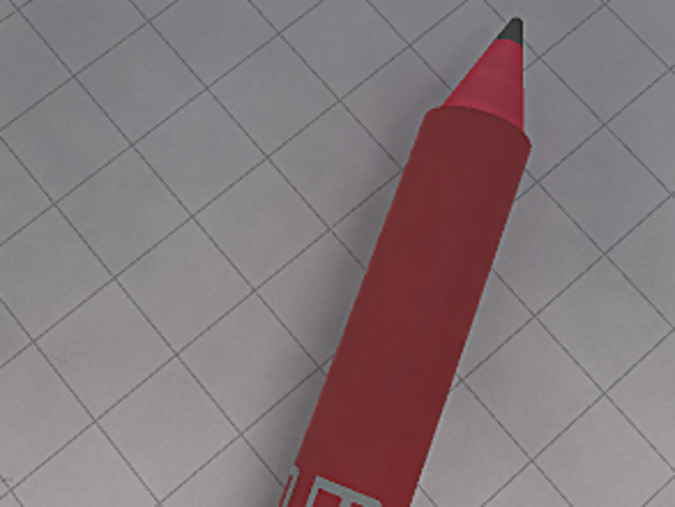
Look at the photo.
Depth of the marker located at column 392, row 365 from the viewer? Report lengths in inches.
=> 4.7 inches.
For the point at column 335, row 462 and the point at column 669, row 203, whose distance to the camera is larger?
=> The point at column 669, row 203.
If I'm looking through this camera, how far away is the point at column 586, row 84? Report lengths in inches.
=> 6.1 inches.
depth from camera for the point at column 185, row 300
Report lengths in inches.
=> 5.4 inches.
Tell me if the point at column 535, row 268 is farther away than the point at column 325, row 478. (Y/N)
=> Y.
